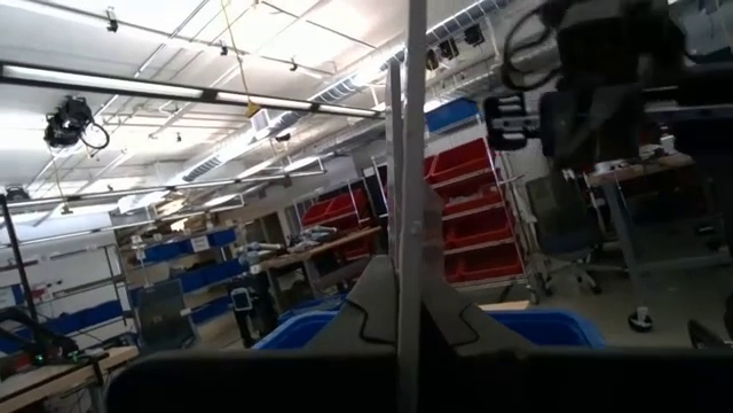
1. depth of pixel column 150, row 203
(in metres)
Roughly 5.224m.
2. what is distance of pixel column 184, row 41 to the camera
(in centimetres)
320.8cm, roughly.
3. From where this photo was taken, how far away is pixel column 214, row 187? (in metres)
Depth: 5.442m.
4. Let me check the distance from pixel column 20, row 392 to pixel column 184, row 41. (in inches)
It's about 110.0in.
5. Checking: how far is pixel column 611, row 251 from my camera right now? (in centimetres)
Its depth is about 340.5cm.
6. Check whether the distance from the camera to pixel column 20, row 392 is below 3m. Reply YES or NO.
YES
